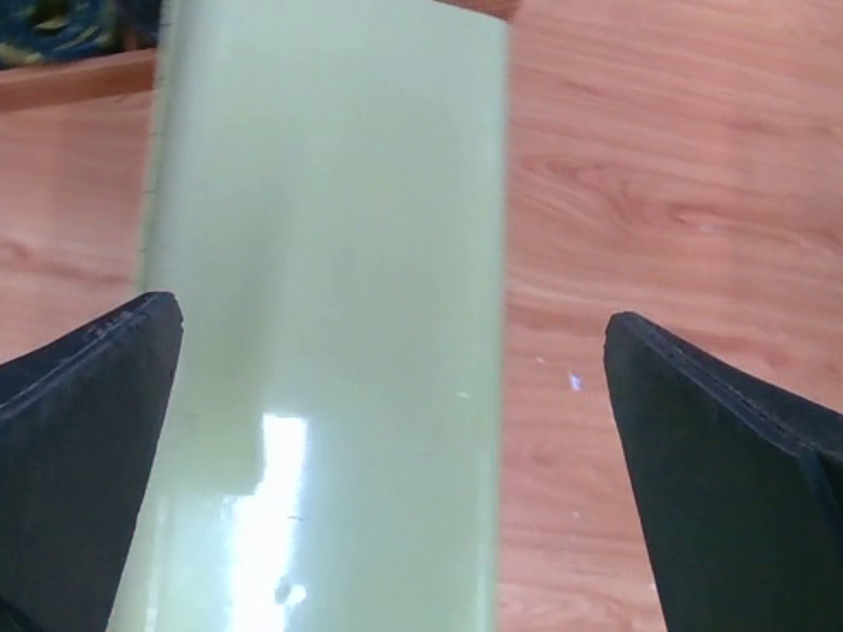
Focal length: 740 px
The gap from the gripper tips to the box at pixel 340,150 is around 17 centimetres.
